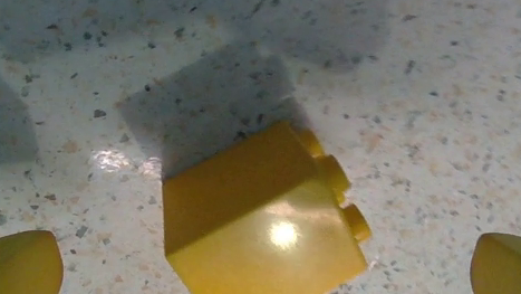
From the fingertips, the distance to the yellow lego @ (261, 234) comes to 0.5 cm.
